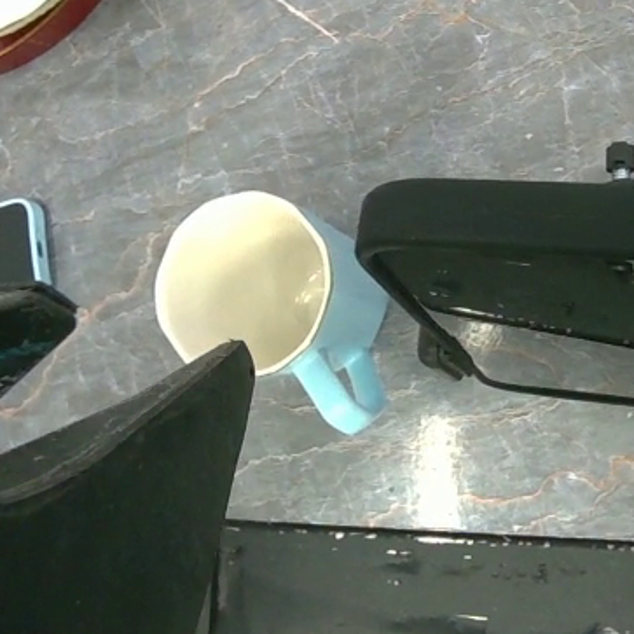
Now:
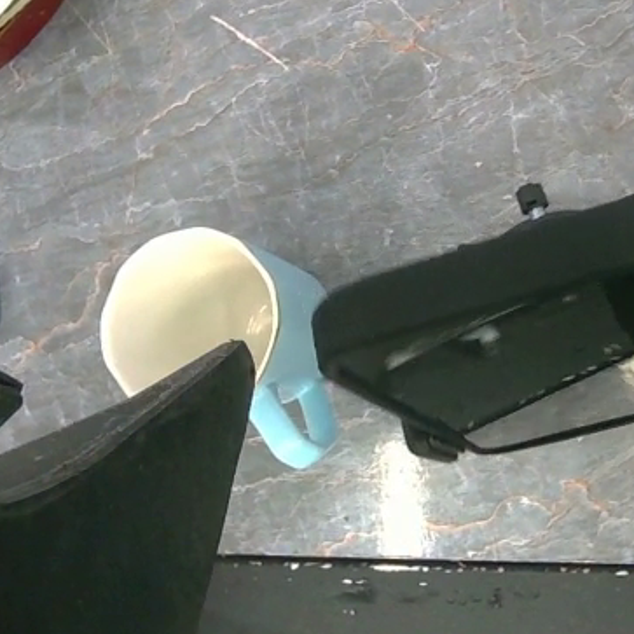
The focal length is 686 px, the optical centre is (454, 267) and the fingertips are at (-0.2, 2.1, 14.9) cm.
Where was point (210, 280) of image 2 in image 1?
[263, 245]
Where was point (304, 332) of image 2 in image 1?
[355, 299]
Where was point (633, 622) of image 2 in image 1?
out of view
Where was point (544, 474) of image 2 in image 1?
[592, 449]
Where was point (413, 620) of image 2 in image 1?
[456, 593]
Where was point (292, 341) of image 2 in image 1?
[343, 308]
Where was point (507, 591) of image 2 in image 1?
[552, 566]
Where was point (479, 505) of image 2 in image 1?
[525, 480]
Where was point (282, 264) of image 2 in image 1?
[333, 232]
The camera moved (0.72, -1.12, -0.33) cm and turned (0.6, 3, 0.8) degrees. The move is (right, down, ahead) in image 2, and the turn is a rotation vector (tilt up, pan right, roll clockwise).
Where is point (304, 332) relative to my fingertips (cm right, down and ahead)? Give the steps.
Same point in image 1: (355, 299)
Lens distortion: small
With the camera's turn undone = (355, 299) rotated by (-0.6, -3, -0.8) degrees = (318, 308)
Parallax in y = 308 - 332 = -24 px
Pixels from centre = 308 - 267 = 41 px
Depth = (focal length * move down - pixels from centre * move ahead) / parallax = (686 * (-1.12) - 41 * (-0.33)) / (-24) = (-768.32 - (-13.53)) / (-24) = -754.79 / (-24) = 31.4 cm
Right of the camera = (x - centre x) * depth / focal length = (304 - 454) * 31.4 / 686 = -6.9 cm
Down from the camera = (y - centre y) * depth / focal length = (332 - 267) * 31.4 / 686 = 3.0 cm
Offset = (right, down, depth) - fingertips = (-6.9, 3.0, 31.4) - (-0.2, 2.1, 14.9) = (-6.7, 0.9, 16.5) cm
If I closed now, would that point be between the fingertips? no
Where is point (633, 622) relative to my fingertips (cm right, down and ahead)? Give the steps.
Same point in image 1: out of view, so can't triangulate
Depth by eye ~ 34.1 cm
Right of the camera ~ 9.0 cm
Down from the camera ~ 17.9 cm
Offset = (right, down, depth) - fingertips = (9.0, 17.9, 34.1) - (-0.2, 2.1, 14.9) = (9.2, 15.8, 19.2) cm
If I closed now, would that point be between the fingertips? no
